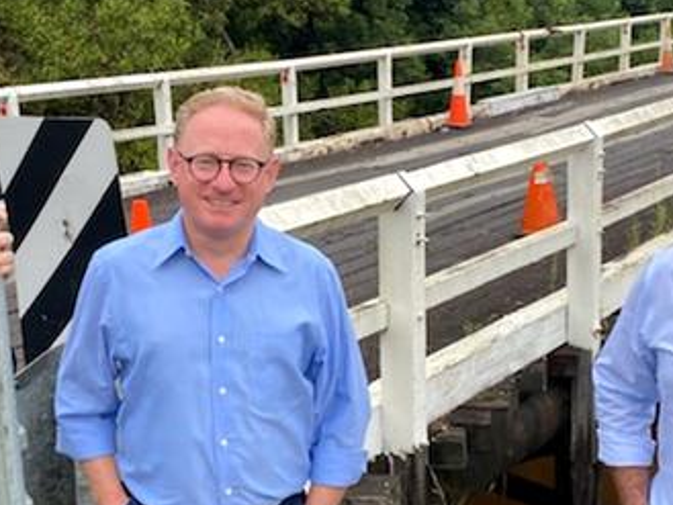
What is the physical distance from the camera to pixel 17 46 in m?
19.7

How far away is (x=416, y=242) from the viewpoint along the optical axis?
5172 mm

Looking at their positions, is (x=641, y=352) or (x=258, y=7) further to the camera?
(x=258, y=7)

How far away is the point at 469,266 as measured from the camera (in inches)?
237

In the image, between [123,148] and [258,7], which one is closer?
[123,148]

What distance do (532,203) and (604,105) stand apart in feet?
36.9

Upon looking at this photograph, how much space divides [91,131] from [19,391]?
0.72 metres

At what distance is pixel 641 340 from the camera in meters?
2.92

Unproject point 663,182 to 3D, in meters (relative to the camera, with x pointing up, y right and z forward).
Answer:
(0.43, 2.02, 7.94)

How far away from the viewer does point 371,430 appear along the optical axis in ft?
17.3

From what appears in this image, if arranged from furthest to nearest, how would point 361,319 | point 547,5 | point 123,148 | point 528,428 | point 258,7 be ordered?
point 547,5
point 258,7
point 123,148
point 528,428
point 361,319

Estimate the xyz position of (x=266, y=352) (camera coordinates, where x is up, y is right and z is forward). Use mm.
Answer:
(-221, -153, 2775)

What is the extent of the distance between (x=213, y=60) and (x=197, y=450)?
19.1 metres

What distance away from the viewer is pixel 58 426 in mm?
2850

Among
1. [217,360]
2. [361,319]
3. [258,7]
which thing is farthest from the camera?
[258,7]

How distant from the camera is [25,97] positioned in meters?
10.4

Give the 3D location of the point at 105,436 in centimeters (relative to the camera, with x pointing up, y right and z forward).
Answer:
(-42, -52, 283)

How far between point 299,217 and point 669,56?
22784 millimetres

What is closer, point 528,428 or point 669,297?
point 669,297

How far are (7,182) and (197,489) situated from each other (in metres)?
1.10

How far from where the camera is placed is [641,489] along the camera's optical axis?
118 inches

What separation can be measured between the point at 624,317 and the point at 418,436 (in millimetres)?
2513

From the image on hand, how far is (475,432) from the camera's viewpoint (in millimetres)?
6113
